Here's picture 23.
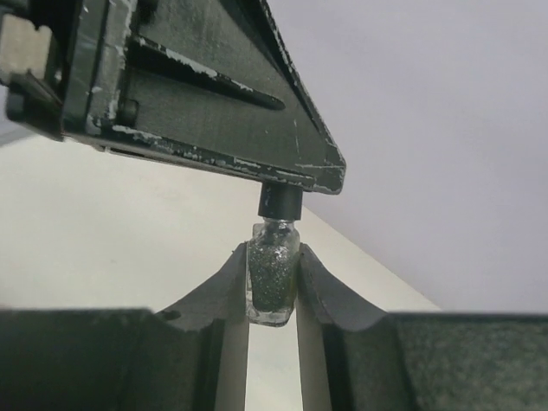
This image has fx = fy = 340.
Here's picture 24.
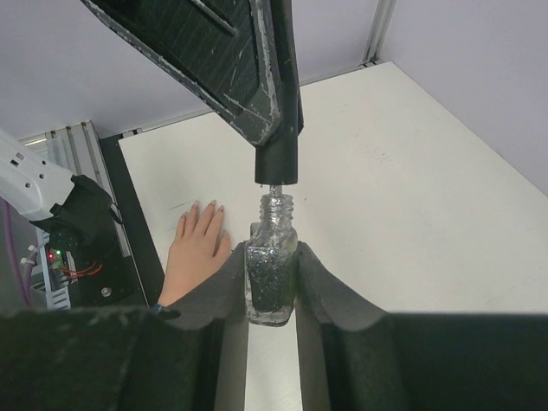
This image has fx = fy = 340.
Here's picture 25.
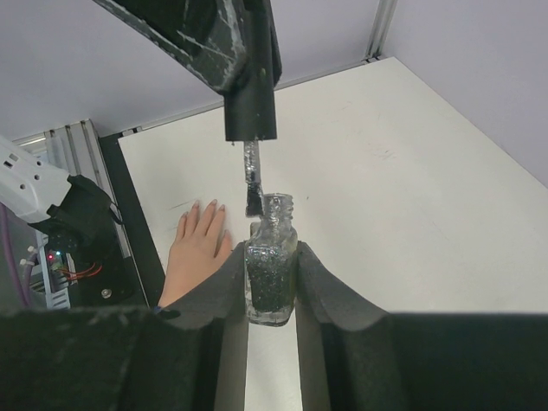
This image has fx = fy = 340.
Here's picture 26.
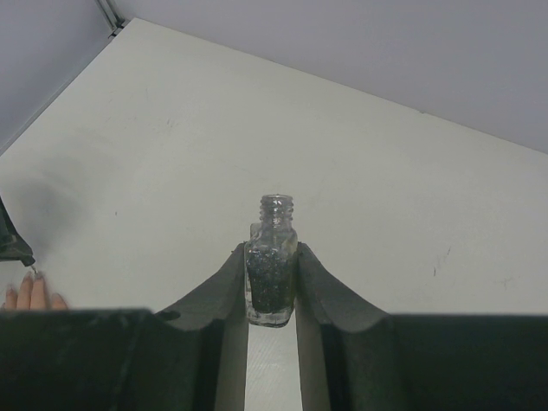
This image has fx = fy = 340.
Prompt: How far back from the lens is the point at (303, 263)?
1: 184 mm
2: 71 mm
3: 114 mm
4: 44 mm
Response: 3

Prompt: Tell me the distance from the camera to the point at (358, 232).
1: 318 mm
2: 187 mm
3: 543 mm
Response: 3

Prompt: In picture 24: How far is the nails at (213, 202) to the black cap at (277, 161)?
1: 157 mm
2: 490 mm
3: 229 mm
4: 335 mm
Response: 2

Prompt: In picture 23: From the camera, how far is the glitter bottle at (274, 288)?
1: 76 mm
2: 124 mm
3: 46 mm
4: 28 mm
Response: 2

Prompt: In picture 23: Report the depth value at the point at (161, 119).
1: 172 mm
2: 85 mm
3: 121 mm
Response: 2

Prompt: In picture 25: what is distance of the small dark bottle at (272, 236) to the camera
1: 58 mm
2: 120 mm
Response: 2

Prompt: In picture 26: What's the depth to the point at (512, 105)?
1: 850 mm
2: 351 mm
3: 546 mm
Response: 3

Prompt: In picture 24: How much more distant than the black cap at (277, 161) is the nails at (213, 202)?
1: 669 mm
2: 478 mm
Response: 2

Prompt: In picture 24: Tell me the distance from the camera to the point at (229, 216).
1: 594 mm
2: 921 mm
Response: 1

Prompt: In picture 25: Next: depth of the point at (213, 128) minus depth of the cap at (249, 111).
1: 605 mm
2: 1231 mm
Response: 1

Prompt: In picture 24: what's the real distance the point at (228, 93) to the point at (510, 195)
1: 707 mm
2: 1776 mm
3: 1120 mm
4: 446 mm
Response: 1

